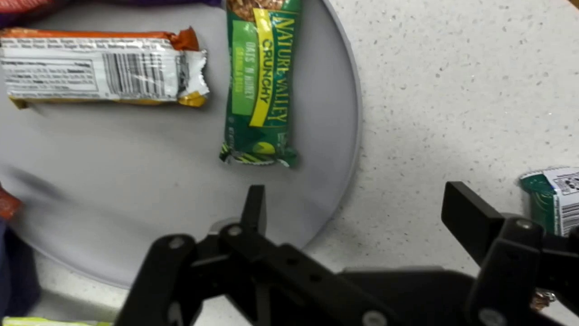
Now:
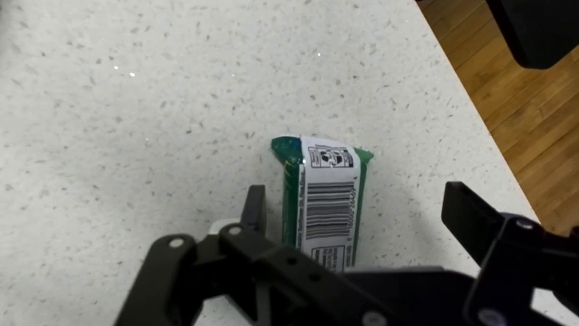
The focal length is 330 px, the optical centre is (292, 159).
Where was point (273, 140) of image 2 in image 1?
[521, 180]
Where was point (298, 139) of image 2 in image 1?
[542, 175]
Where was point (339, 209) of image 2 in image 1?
out of view
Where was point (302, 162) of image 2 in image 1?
[555, 193]
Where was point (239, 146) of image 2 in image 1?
[495, 188]
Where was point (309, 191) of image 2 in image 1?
[563, 211]
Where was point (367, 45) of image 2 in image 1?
out of view
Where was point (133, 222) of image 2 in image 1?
[429, 250]
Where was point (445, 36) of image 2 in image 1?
out of view
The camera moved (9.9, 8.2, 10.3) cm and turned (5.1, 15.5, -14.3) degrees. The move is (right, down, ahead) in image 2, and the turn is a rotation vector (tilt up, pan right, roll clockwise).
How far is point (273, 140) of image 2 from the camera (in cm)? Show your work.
In image 1: (521, 180)
Lens distortion: small
Corrected for the turn = (521, 180) rotated by (-5.1, -15.5, 14.3) degrees = (397, 245)
Shift in x = 397 - 273 = 124 px
Pixels from centre = 397 - 292 = 105 px
Depth = (focal length · move right - pixels from centre · move ahead) / shift = (330 · 9.9 - 105 · 10.3) / 124 = (3267 - 1081.5) / 124 = 2185.5 / 124 = 17.6 cm
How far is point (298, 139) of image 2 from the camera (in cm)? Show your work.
In image 1: (542, 175)
Lens distortion: small
Corrected for the turn = (542, 175) rotated by (-5.1, -15.5, 14.3) degrees = (413, 244)
Shift in x = 413 - 298 = 115 px
Pixels from centre = 413 - 292 = 121 px
Depth = (focal length · move right - pixels from centre · move ahead) / shift = (330 · 9.9 - 121 · 10.3) / 115 = (3267 - 1246.3) / 115 = 2020.7 / 115 = 17.6 cm
